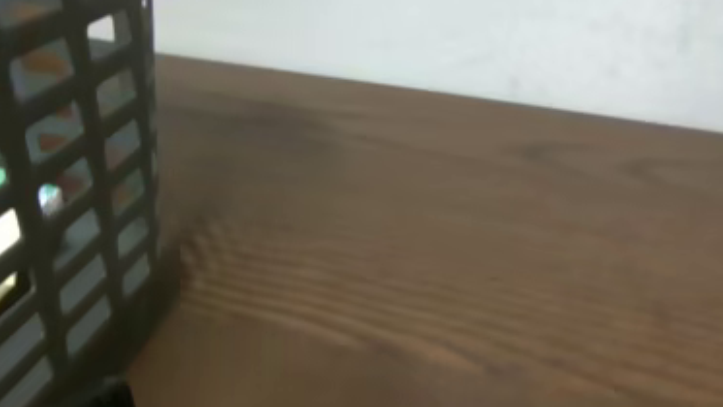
**Depth of the point at 161,301 from the viewer, in cm? Format: JSON**
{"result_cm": 36.4}

**How long would a straight line from the point at 161,301 to the point at 190,338 be, in cm? Format: JSON**
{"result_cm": 3.6}

**In this picture, how far from the camera is the point at 493,250, in cm? Format: JSON**
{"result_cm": 40.1}

